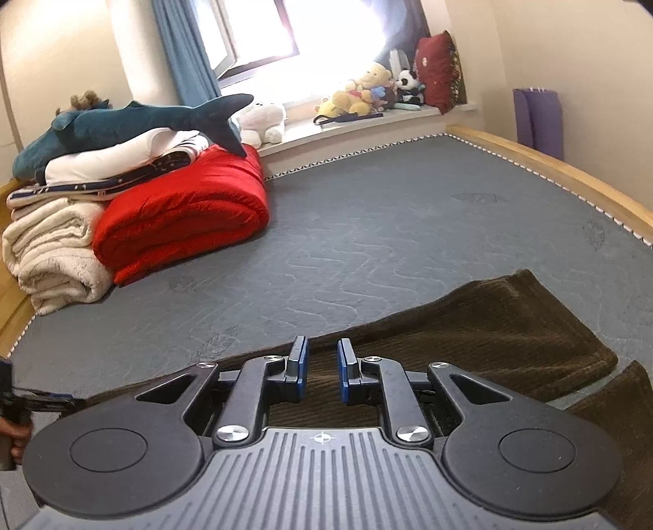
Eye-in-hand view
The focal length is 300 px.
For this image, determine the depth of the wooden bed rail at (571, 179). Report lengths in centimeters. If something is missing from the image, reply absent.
56.9
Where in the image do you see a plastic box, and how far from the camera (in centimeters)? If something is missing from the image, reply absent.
absent
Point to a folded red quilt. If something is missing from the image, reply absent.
(183, 220)
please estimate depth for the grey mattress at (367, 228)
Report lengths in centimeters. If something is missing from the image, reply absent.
71.3
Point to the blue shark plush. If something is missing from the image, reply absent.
(134, 122)
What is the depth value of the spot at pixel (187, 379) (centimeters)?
8.0
